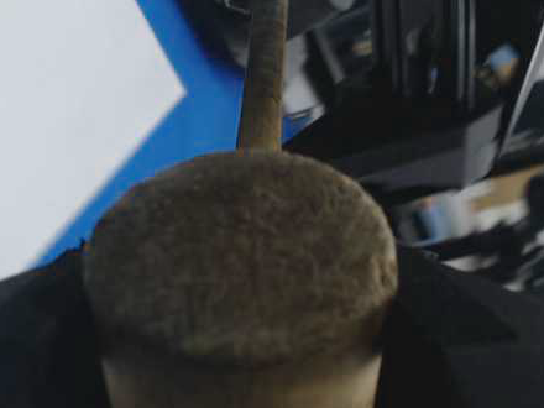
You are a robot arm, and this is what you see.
[INFO] range to pixel 73,12 (mm): 488
[INFO] farther item, pixel 42,194 vs pixel 408,310: pixel 42,194
[INFO] pixel 141,43 observed depth (mm): 550
[INFO] camera range to pixel 528,391 (mm): 92
[INFO] camera-to-pixel 8,145 distance (mm): 406
